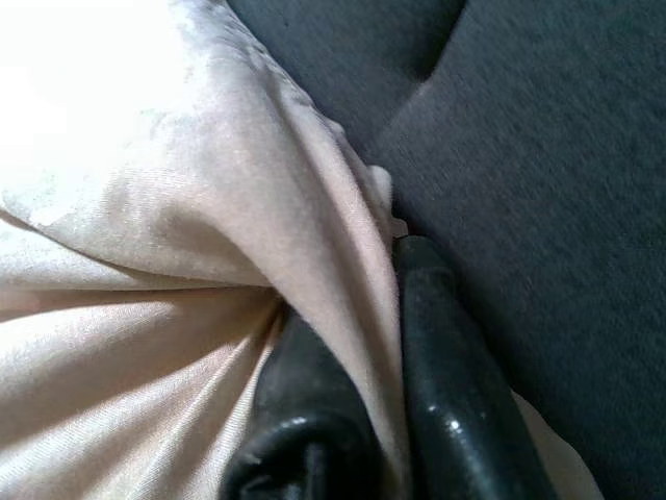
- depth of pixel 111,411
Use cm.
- Approximately 7.8cm.
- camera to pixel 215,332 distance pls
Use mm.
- Approximately 80mm.
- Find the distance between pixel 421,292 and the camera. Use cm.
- Approximately 6.4cm.
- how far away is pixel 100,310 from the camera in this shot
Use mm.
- Approximately 79mm.
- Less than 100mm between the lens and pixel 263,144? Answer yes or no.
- Yes.
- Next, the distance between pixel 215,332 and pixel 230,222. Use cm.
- Approximately 2.8cm.
